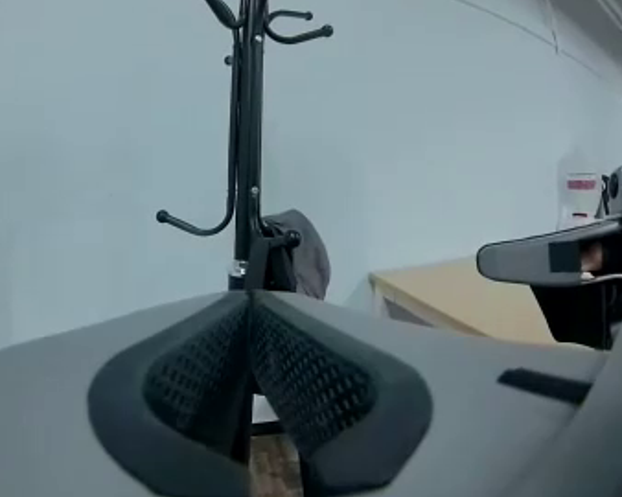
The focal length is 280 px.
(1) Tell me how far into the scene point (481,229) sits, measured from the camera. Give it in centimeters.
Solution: 148.4
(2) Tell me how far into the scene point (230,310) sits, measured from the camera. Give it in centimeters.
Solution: 10.3
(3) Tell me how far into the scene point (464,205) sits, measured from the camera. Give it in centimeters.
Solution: 140.1
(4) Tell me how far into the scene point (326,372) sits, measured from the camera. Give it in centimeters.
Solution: 8.2
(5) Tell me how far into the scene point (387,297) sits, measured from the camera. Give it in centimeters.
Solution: 116.4
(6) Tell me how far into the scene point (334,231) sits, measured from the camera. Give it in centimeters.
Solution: 113.7
